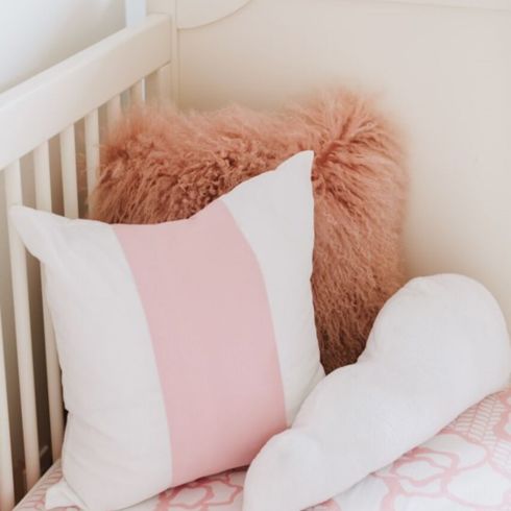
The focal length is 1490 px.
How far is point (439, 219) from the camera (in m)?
2.322
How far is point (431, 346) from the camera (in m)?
2.076
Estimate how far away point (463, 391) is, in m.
2.073
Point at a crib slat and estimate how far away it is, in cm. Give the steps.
Position in the image: (23, 332)
Edge pixels: (14, 163), (32, 485)
Span in the image = sqrt((32 - 14)^2 + (485 - 163)^2) = 323 px
Actual span: about 43.7 cm
Depth = focal length * actual span / span in the image = 1490 * 43.7 / 323 = 201.6 cm
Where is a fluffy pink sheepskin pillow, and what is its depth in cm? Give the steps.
Position in the image: (253, 147)
Edge pixels: (116, 128), (400, 241)
Span in the image = sqrt((400 - 116)^2 + (241 - 128)^2) = 306 px
Actual span: about 45.1 cm
Depth = focal length * actual span / span in the image = 1490 * 45.1 / 306 = 219.6 cm
